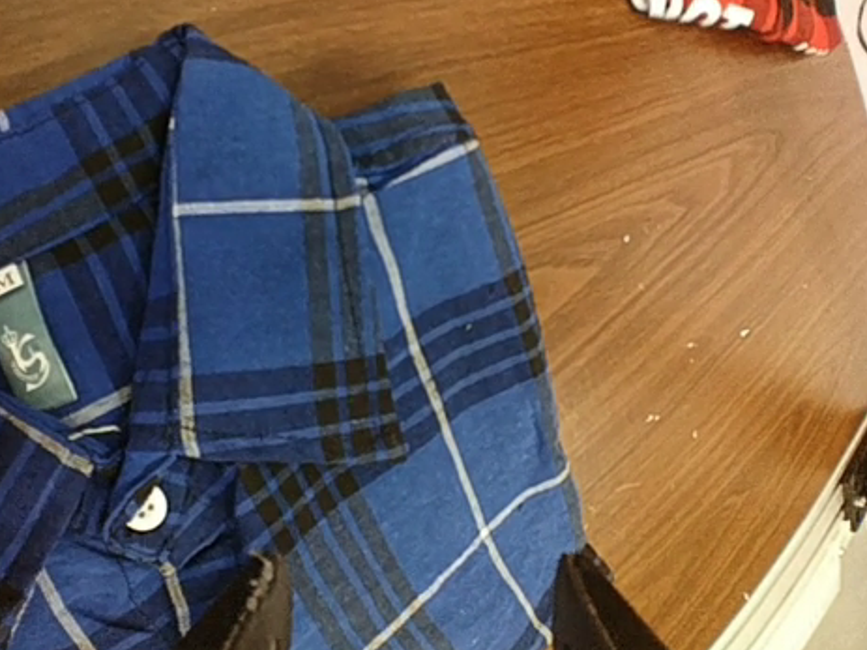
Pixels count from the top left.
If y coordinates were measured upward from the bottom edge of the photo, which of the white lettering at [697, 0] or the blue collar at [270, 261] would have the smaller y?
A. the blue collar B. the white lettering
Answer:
A.
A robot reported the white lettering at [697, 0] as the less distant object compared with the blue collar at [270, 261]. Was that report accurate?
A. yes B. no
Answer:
B.
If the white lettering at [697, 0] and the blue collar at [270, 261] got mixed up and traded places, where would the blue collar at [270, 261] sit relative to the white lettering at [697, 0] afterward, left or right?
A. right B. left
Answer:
A.
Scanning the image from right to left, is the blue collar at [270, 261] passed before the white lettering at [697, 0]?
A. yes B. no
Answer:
B.
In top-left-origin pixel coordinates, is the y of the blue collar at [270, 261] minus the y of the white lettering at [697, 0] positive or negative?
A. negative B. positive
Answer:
B.
